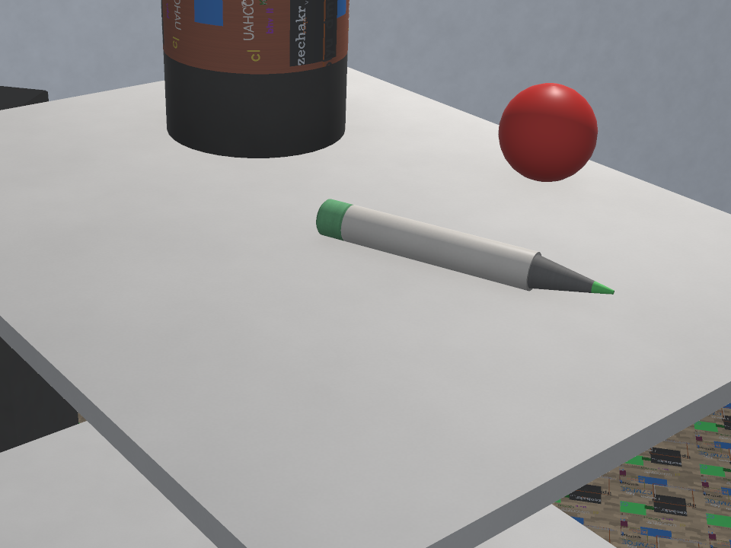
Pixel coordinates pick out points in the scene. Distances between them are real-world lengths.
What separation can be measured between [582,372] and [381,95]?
0.947 feet

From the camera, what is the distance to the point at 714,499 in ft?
8.659

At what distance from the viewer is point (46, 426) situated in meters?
2.601

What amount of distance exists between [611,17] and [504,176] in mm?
2888

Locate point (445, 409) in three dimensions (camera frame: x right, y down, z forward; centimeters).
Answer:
(2.4, 4.1, 33.6)

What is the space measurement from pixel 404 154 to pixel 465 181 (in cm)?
4.2

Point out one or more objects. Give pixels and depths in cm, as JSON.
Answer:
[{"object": "marker", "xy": [449, 249], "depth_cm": 41.1}]

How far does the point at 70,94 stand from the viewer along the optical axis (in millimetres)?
2804

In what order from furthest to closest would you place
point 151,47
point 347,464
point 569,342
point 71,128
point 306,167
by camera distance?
point 151,47
point 71,128
point 306,167
point 569,342
point 347,464

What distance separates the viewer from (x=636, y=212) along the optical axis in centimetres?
47.6

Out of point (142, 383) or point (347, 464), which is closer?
point (347, 464)

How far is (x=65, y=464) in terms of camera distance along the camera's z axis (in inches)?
24.89

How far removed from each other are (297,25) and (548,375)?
0.714 ft

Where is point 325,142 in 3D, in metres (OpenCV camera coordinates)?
(-0.019, -0.062, 0.531)

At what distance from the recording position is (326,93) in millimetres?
520

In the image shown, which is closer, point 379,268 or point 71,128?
point 379,268

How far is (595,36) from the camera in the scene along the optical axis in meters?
3.242

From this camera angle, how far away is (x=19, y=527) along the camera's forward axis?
583mm
